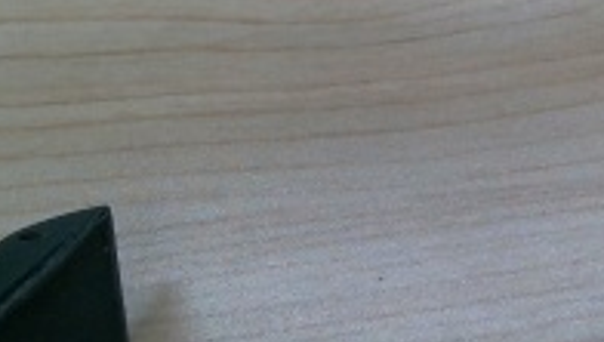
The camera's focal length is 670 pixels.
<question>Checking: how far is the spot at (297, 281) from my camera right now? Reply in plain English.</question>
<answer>Looks like 10.1 cm.</answer>
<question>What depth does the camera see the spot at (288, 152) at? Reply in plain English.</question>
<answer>11.1 cm.</answer>
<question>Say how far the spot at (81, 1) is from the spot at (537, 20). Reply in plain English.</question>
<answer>That's roughly 8.5 cm.</answer>
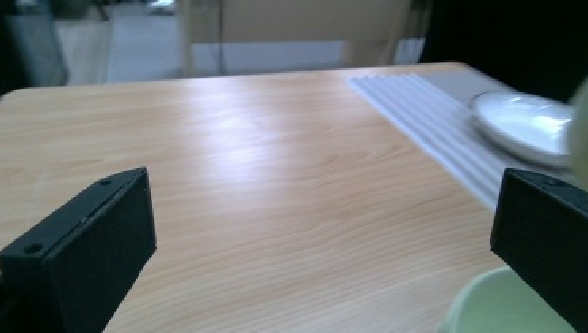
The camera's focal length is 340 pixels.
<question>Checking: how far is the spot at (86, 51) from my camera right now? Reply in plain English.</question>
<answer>Looks like 223.8 cm.</answer>
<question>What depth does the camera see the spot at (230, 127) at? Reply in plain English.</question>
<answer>43.3 cm.</answer>
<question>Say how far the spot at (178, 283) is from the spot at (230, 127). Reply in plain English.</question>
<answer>That's roughly 22.4 cm.</answer>
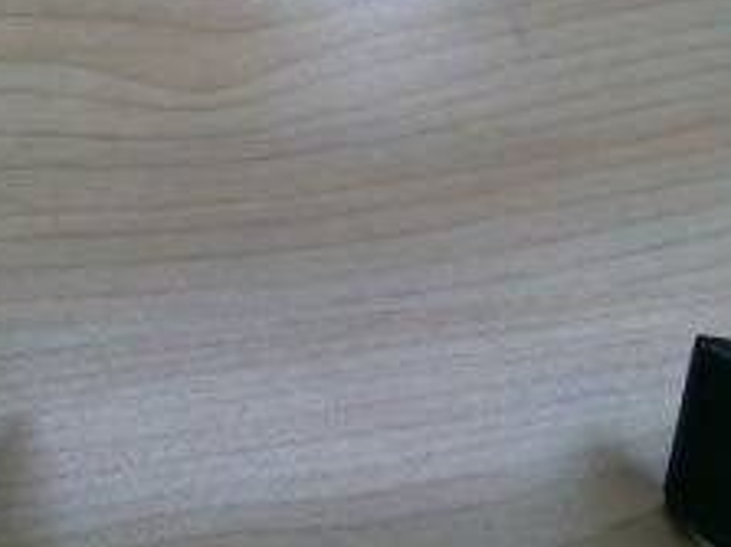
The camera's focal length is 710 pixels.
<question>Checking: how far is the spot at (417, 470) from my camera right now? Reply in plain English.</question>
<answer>Looks like 9.7 cm.</answer>
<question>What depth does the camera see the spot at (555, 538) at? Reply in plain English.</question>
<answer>9.5 cm.</answer>
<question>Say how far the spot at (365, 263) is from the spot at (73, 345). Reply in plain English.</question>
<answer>That's roughly 4.6 cm.</answer>
